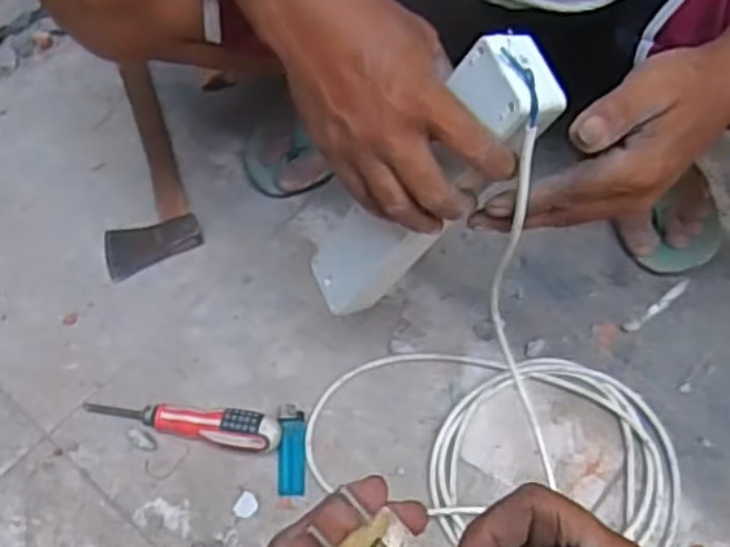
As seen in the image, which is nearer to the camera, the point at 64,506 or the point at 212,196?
the point at 64,506

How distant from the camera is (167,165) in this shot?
0.863 metres

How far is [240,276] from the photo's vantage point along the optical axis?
80.1 centimetres

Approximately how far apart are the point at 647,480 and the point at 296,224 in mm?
405

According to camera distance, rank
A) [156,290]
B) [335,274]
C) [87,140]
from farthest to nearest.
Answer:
[87,140]
[156,290]
[335,274]

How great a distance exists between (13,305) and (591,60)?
1.913ft

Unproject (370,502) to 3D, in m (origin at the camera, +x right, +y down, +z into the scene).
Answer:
(0.002, 0.088, 0.308)

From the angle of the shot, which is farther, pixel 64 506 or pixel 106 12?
pixel 64 506

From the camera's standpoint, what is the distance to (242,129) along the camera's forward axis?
2.940 feet

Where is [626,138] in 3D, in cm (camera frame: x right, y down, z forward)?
(14.9, -7.7, 47.6)

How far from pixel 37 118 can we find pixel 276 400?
46.0cm

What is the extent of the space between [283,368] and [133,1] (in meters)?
0.345

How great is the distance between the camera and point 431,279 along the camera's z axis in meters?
0.803

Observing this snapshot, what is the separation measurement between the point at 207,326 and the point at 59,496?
204 mm

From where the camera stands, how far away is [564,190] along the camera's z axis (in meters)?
0.494

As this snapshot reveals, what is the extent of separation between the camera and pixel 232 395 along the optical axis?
0.728 m

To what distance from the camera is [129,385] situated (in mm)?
730

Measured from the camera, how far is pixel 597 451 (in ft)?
2.330

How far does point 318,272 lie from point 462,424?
0.625 ft

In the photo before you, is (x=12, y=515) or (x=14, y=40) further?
(x=14, y=40)

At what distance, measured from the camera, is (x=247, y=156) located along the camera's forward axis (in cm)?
87.2

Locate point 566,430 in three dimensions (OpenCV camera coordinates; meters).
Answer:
(0.177, 0.139, 0.722)

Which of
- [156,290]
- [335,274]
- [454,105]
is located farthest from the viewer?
[156,290]
